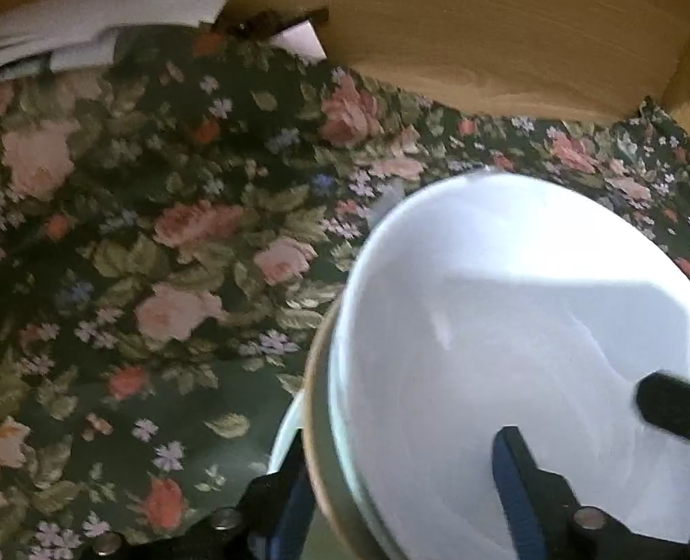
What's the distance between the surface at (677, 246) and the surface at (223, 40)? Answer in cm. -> 41.2
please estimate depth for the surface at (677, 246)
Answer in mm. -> 303
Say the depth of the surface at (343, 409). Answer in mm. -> 81
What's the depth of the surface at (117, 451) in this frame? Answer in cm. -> 15.5
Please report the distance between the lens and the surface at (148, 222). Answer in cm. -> 25.4
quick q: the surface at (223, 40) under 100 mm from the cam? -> No
